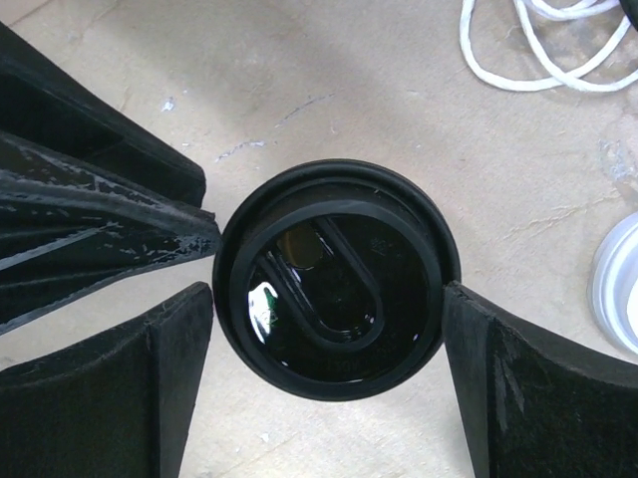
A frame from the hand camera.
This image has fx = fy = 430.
the spot at pixel 292,407 camera depth (cm):
27.3
the spot at pixel 367,261 camera depth (cm):
13.9
the spot at pixel 276,315 camera depth (cm):
14.4
